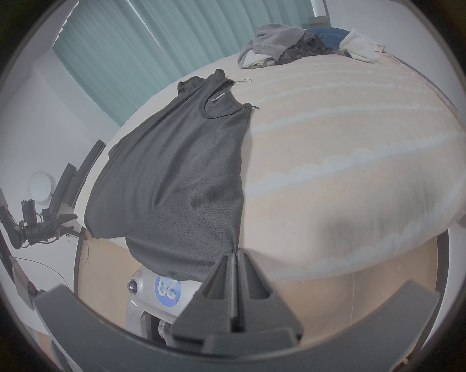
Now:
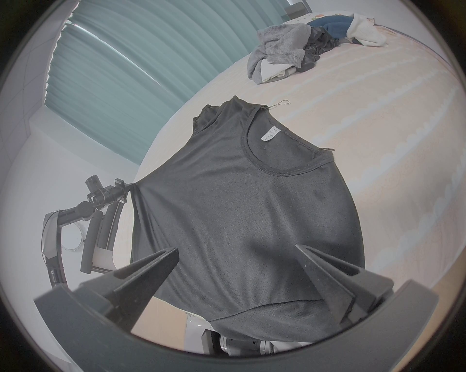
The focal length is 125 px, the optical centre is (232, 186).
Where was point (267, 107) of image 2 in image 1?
[233, 82]
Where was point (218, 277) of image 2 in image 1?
[140, 188]
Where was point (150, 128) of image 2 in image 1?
[143, 92]
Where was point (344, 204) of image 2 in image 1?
[245, 134]
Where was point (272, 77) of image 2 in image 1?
[252, 64]
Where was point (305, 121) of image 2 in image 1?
[251, 91]
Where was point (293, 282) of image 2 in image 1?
[183, 183]
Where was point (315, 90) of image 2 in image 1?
[275, 76]
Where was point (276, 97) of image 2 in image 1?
[245, 77]
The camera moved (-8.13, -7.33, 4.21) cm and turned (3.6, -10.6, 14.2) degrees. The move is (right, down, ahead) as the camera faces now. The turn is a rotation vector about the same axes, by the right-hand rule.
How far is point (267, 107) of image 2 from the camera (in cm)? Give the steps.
In image 1: (233, 82)
Lens distortion: too large to triangulate
Estimated depth ≈ 22.3 cm
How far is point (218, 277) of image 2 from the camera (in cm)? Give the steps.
In image 1: (140, 188)
Lens distortion: too large to triangulate
Estimated depth ≈ 14.0 cm
